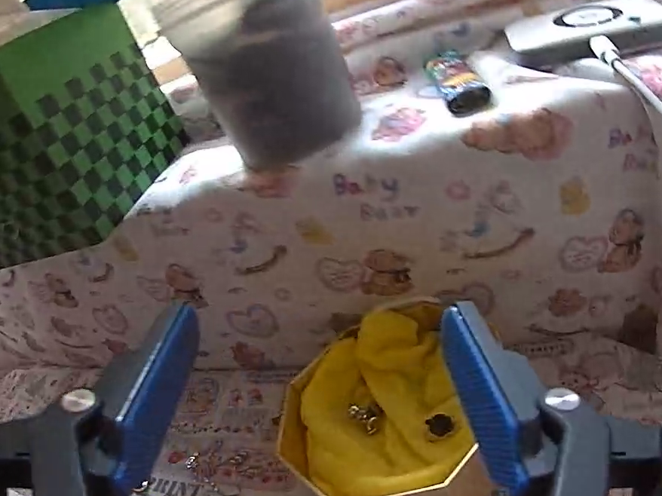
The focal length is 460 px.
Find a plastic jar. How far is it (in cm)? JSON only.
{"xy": [255, 35], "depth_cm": 21.1}
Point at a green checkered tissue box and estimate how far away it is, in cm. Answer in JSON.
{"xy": [37, 154], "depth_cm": 22.3}
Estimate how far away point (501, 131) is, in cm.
18.7
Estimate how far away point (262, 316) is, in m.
0.280
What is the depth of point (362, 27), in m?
0.288
